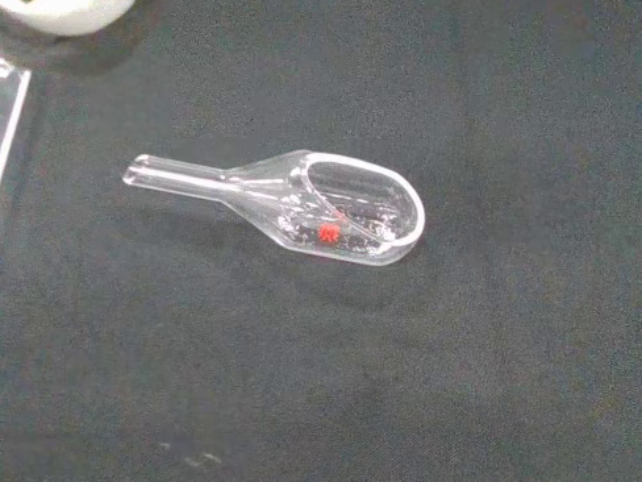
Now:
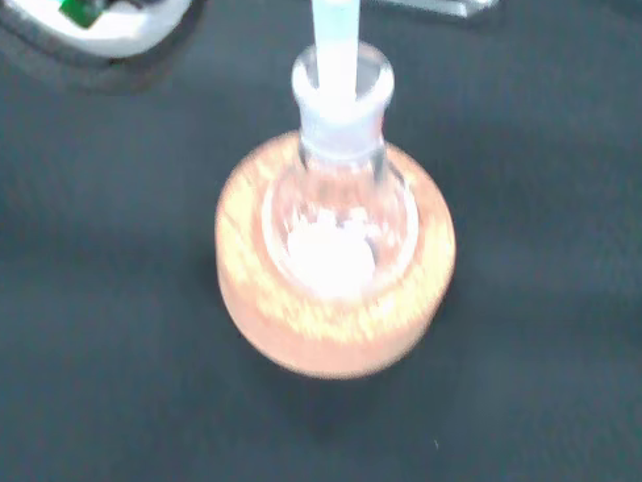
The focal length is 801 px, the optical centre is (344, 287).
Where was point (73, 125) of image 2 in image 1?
out of view
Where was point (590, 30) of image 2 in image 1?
[114, 264]
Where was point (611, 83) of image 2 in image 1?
[130, 335]
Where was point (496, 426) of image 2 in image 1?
out of view
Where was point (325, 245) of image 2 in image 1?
out of view
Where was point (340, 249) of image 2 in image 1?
out of view
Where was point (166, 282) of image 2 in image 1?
out of view
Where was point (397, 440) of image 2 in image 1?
out of view
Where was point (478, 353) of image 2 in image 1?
out of view
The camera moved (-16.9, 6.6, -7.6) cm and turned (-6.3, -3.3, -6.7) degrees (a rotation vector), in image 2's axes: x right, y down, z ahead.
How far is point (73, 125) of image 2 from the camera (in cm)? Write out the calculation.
In image 1: out of view, so can't triangulate
Depth by eye ≈ 30.2 cm
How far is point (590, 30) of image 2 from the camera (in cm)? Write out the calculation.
In image 1: (114, 264)
Lens distortion: small
Without the rotation = (114, 264) rotated by (6.3, 3.3, 6.7) degrees = (170, 152)
Shift in x = 170 - 590 = -420 px
Pixels from centre = 170 - 344 = -174 px
Depth = (focal length · move right - pixels from centre · move ahead) / shift = (801 · (-16.9) - (-174) · (-7.6)) / (-420) = (-13536.9 - 1322.4) / (-420) = -14859.3 / (-420) = 35.4 cm
